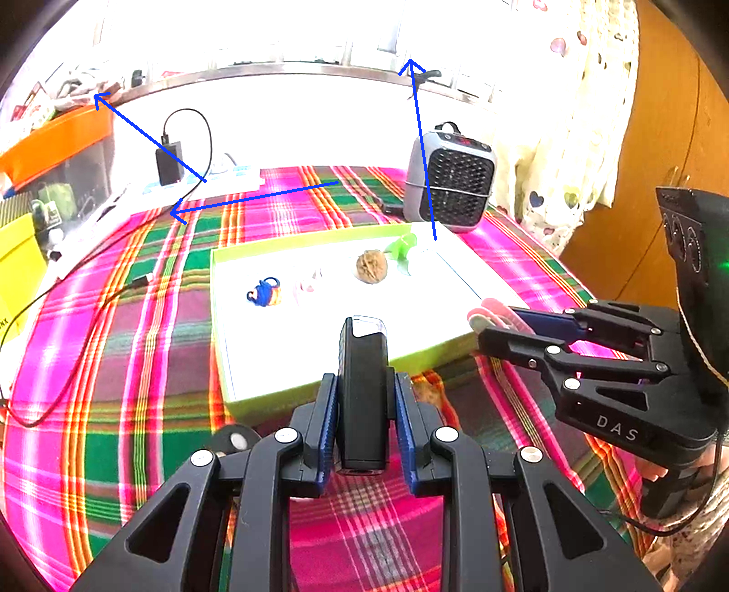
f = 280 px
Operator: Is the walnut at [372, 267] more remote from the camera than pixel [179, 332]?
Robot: Yep
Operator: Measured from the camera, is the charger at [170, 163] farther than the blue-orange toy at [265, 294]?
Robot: Yep
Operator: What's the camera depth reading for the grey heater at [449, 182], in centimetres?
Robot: 30.3 cm
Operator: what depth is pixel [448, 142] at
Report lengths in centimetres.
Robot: 27.1 cm
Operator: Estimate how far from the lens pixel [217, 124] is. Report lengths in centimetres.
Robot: 41.4 cm
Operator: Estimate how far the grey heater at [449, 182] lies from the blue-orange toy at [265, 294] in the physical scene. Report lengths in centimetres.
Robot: 24.7 cm
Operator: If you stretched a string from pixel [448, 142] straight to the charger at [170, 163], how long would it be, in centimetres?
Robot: 39.6 cm
